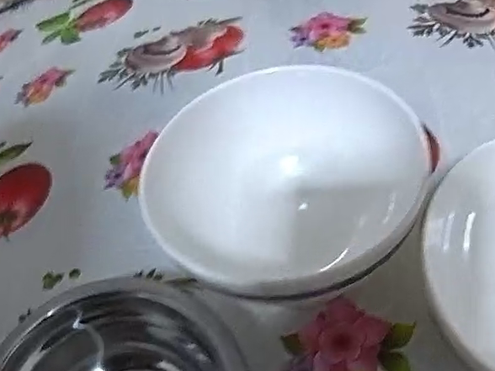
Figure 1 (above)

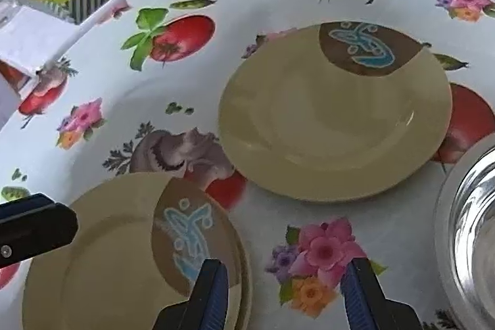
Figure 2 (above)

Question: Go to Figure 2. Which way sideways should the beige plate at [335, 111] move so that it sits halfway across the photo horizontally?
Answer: left

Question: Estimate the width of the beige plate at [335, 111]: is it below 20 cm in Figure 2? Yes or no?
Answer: yes

